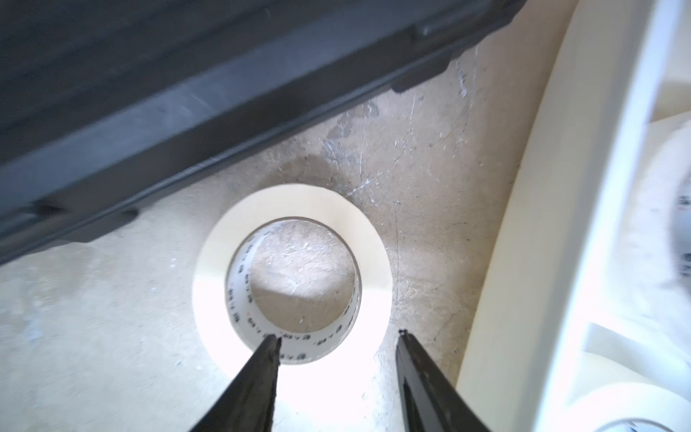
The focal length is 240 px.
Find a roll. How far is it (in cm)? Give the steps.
Pixel: (327, 357)
Opposite edges: (195, 273), (386, 327)
Size in the image = √((386 − 195)² + (327 − 273)²) = 198 px
Real size ≈ 11.5 cm
Depth = focal length × real size ÷ size in the image = 240 × 11.5 ÷ 198 = 13.9 cm
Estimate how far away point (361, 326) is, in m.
0.140
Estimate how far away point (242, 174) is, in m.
0.178
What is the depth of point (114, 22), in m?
0.104
